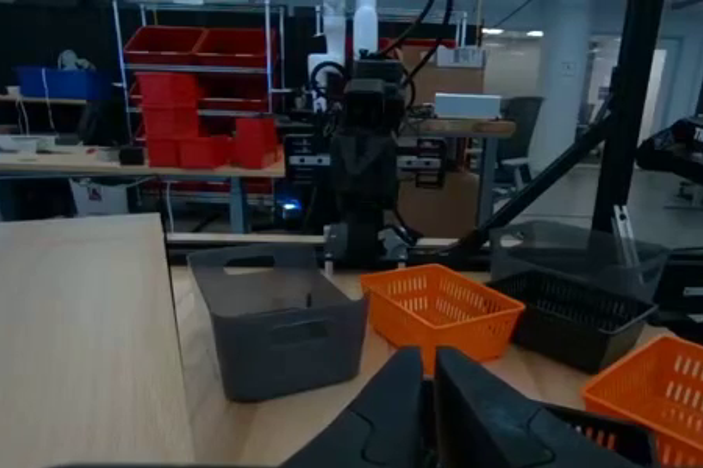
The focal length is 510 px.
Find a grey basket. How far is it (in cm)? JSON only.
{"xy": [561, 248], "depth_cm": 76.8}
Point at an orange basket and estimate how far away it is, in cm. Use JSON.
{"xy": [433, 304], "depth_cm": 62.5}
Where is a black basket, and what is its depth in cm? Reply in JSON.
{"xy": [620, 436], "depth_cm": 32.7}
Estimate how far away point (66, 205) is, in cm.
360.3
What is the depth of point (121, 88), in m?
4.375
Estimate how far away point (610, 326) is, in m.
0.572
